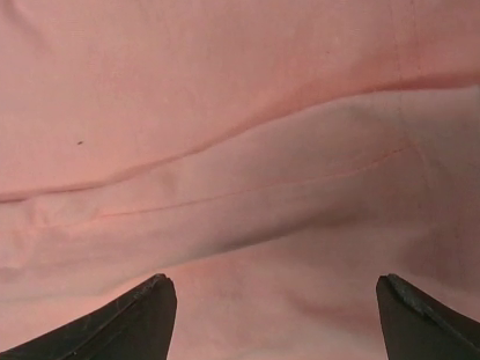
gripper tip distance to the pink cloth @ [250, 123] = 2 inches
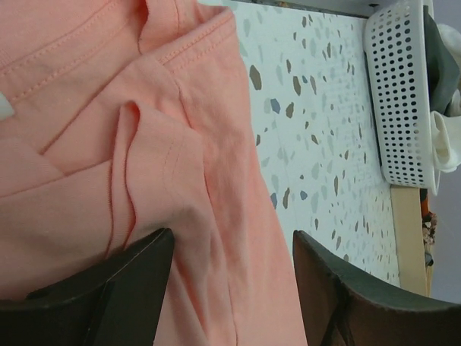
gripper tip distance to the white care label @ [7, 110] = 4 inches
